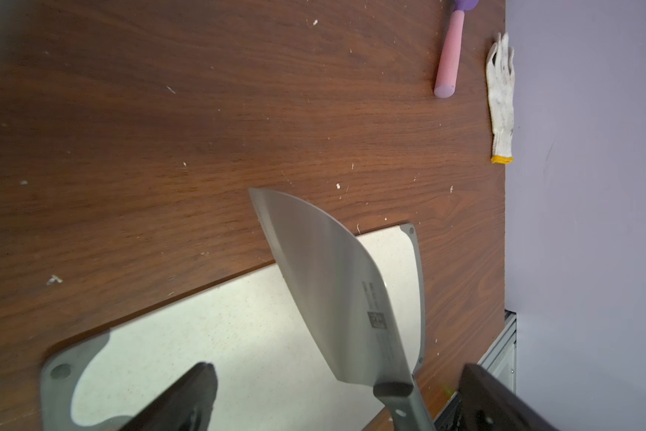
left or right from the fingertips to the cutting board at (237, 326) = left
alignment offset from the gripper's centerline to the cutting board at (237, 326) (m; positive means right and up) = -0.077, -0.065
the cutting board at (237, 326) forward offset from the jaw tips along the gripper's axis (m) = 0.075
